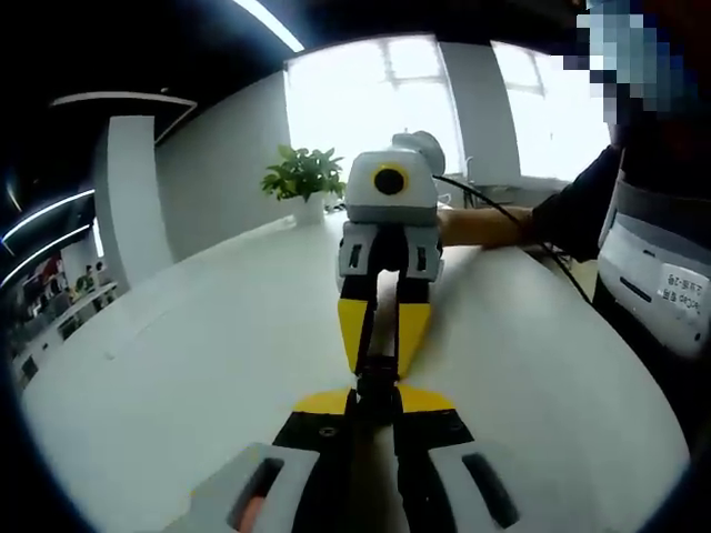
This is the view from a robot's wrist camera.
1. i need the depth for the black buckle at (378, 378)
roughly 13 cm
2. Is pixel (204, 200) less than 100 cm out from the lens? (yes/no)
no
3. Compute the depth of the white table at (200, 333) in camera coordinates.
roughly 22 cm
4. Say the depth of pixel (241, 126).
roughly 189 cm
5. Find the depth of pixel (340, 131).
roughly 202 cm
